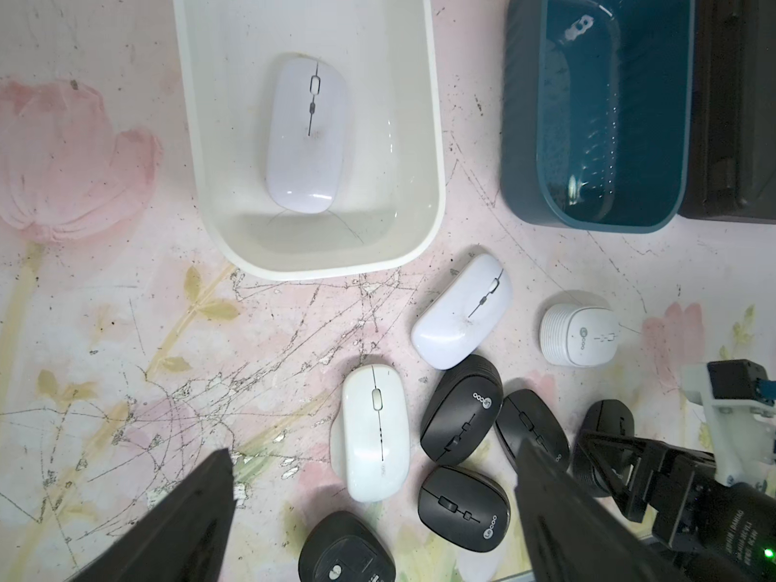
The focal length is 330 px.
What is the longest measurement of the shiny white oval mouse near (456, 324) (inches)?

4.3 in

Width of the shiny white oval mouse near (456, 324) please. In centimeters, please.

5.6 cm

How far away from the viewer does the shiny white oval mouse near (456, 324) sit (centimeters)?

28.7 cm

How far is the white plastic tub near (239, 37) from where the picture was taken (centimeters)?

25.3 cm

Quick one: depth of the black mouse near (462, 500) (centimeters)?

29.4 cm

